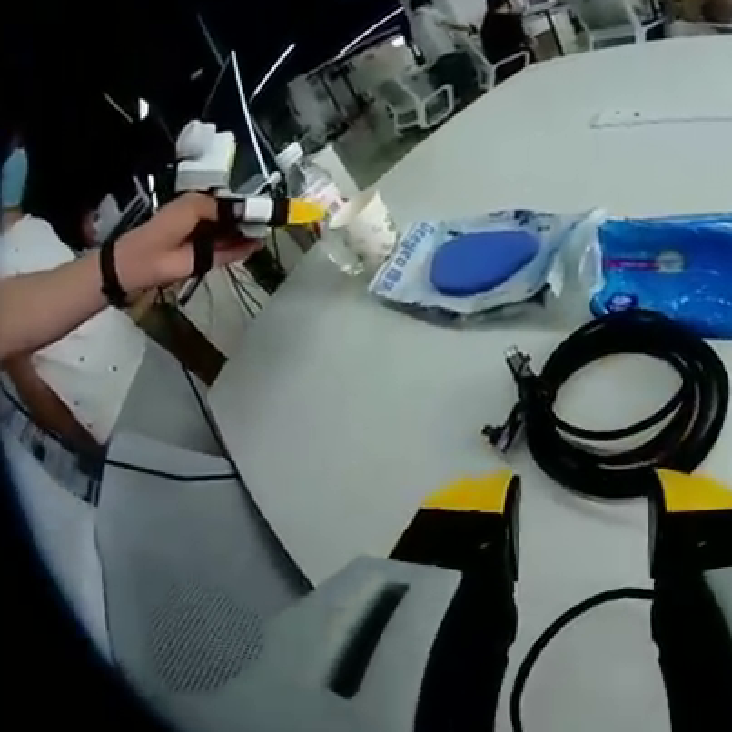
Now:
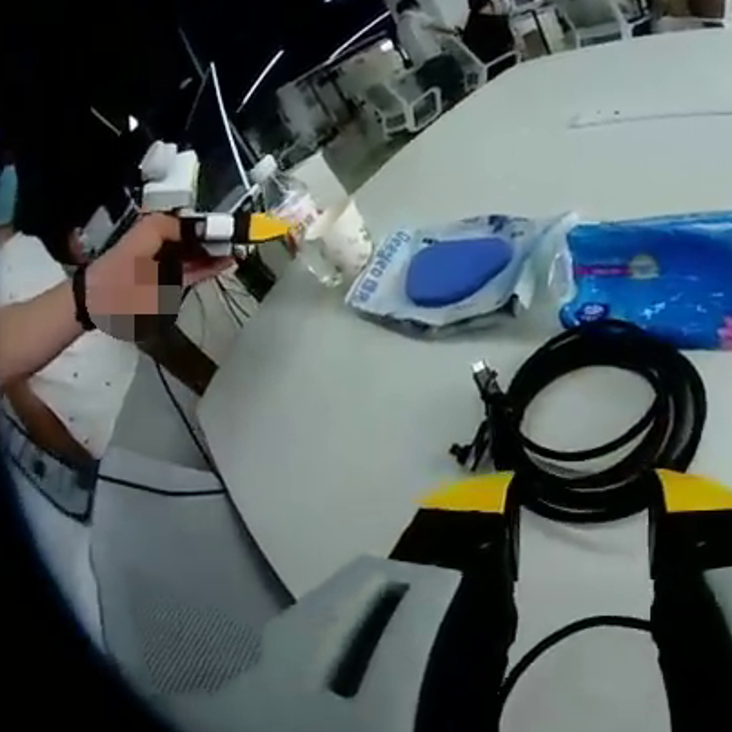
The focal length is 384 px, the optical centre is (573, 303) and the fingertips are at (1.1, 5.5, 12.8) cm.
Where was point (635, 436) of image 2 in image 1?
[662, 418]
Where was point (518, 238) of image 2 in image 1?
[544, 233]
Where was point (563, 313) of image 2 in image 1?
[593, 302]
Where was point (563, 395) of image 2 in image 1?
[594, 379]
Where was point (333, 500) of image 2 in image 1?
[353, 486]
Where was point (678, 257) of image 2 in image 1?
[702, 253]
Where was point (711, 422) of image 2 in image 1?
out of view
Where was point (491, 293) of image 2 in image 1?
[520, 283]
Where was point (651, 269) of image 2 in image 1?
[676, 264]
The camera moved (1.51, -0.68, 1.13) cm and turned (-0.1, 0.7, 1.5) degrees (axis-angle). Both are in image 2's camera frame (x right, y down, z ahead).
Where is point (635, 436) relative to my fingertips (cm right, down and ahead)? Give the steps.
In image 1: (662, 418)
Lens distortion: too large to triangulate
Depth ≈ 17.0 cm
Right of the camera ≈ 2.9 cm
Down from the camera ≈ 6.2 cm
Offset = (right, down, depth) - fingertips = (2.9, 6.2, 17.0) - (1.1, 5.5, 12.8) = (1.8, 0.7, 4.2) cm
Would the fingertips close on that exact spot? no
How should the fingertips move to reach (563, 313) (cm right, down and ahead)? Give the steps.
In image 1: (593, 302)
Lens distortion: small
With the camera's turn undone = (593, 302) rotated by (0.1, -0.7, -1.5) degrees = (588, 301)
Disparity in x = 588 - 563 = 25 px
Pixels from centre = 588 - 573 = 15 px
Depth = (focal length · move right - pixels from centre · move ahead) / disparity = (384 · 1.51 - 15 · 1.13) / 25 = (579.84 - 16.95) / 25 = 562.89 / 25 = 22.5 cm
Right of the camera = (x - centre x) · depth / focal length = (563 - 573) · 22.5 / 384 = -0.6 cm
Down from the camera = (y - centre y) · depth / focal length = (313 - 303) · 22.5 / 384 = 0.6 cm
Offset = (right, down, depth) - fingertips = (-0.6, 0.6, 22.5) - (1.1, 5.5, 12.8) = (-1.7, -4.9, 9.7) cm
Would the fingertips close on that exact spot? no
